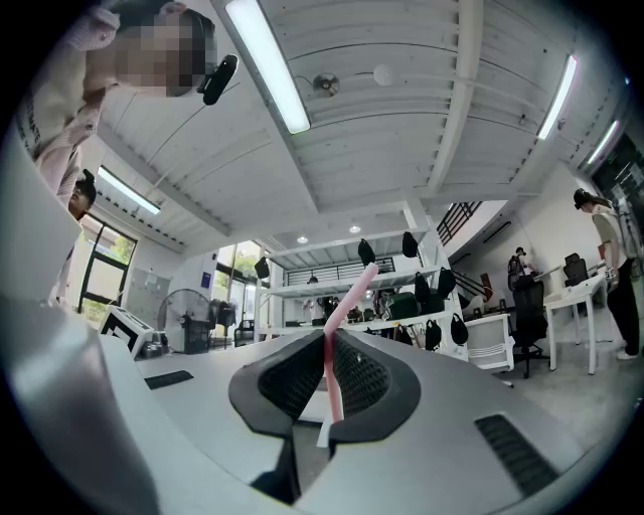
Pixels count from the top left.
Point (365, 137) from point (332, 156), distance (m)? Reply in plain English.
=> The 3D distance between point (365, 137) and point (332, 156) comes to 0.47m.
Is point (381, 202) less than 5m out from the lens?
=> yes
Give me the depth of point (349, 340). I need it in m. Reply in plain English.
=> From the lens, point (349, 340) is about 0.09m away.
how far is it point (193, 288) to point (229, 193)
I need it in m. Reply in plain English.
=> The distance separating point (193, 288) and point (229, 193) is roughly 3.07m.
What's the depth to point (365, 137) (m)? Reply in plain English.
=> Point (365, 137) appears at a camera distance of 1.48m.
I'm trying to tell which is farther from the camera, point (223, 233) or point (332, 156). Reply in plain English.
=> When point (223, 233) and point (332, 156) are compared by camera distance, the farther is point (223, 233).
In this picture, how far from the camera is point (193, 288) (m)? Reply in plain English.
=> Relative to the camera, point (193, 288) sits at a depth of 3.30m.
